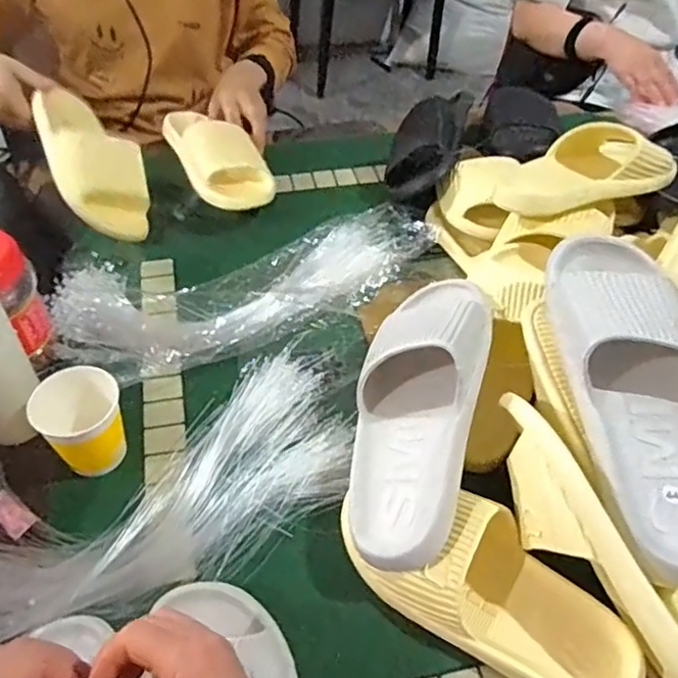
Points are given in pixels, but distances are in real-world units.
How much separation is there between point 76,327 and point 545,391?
478mm

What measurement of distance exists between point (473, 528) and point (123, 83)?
829 mm

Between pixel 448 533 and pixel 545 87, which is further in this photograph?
pixel 545 87

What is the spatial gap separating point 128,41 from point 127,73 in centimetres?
4.5

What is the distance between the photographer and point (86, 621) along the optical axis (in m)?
0.46

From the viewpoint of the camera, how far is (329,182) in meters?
0.88

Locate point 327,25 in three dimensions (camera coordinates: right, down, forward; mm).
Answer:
(-43, -1143, 2246)

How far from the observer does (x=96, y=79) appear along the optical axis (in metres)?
0.94

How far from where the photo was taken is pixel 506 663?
45.1cm

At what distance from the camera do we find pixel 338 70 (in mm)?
2398

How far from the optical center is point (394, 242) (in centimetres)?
76.9

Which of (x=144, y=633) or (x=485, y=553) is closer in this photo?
(x=144, y=633)

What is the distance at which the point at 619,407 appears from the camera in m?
0.49

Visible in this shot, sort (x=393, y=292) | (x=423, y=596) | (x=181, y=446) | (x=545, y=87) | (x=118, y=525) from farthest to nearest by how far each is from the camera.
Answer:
(x=545, y=87) > (x=393, y=292) > (x=181, y=446) > (x=118, y=525) > (x=423, y=596)

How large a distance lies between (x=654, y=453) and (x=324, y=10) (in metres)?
2.16

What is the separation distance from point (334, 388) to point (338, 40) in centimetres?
207.3

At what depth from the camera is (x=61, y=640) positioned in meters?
0.45

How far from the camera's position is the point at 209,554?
0.51m

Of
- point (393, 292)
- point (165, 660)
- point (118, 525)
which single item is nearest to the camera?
point (165, 660)

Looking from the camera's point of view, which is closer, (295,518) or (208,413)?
(295,518)

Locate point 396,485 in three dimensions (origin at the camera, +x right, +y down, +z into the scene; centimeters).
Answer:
(4.7, 11.9, 50.1)

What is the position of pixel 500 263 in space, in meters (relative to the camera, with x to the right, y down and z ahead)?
(0.171, -0.079, 0.652)

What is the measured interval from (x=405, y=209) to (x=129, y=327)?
38.3 cm
